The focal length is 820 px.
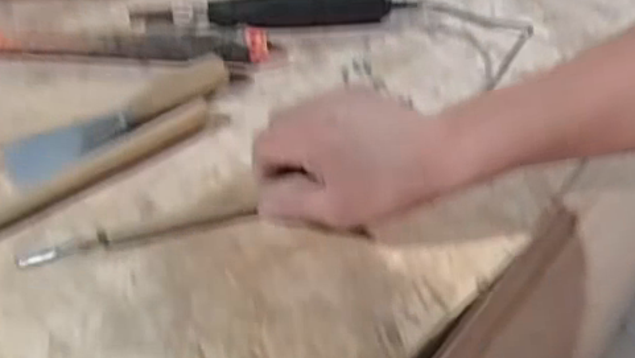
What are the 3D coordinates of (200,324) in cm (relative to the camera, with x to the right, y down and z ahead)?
(-7.2, 8.9, 49.8)

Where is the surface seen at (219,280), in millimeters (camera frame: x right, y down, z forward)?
(-61, 64, 510)

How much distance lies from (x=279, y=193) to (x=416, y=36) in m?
0.194

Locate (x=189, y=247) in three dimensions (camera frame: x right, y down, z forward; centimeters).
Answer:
(-8.2, 4.4, 52.5)

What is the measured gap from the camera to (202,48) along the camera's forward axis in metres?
0.617

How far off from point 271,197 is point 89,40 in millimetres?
204

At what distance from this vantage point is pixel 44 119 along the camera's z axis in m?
0.601

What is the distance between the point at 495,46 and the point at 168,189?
27.8 centimetres

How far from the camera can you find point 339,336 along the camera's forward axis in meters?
0.499

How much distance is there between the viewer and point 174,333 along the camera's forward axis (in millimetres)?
495

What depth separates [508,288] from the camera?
0.472 m

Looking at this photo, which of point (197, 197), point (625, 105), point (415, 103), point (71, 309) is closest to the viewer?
point (625, 105)

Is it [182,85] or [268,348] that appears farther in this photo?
[182,85]

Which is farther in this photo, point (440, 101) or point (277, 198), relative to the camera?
point (440, 101)

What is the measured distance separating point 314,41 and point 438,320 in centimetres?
25.3

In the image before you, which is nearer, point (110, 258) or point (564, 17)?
point (110, 258)

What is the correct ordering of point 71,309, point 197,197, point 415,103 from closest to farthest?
point 71,309, point 197,197, point 415,103

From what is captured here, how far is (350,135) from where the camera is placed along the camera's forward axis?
48.7cm

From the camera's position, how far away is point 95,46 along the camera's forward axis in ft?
2.033

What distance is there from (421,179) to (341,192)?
0.159 feet

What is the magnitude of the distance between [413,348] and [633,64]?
207 mm

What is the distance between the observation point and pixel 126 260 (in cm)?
52.3

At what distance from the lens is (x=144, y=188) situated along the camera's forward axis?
559 mm
